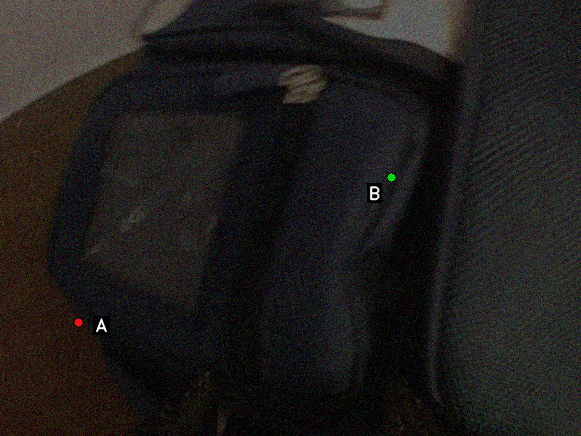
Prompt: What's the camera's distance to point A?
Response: 18.8 cm

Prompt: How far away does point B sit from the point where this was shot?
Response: 7.6 cm

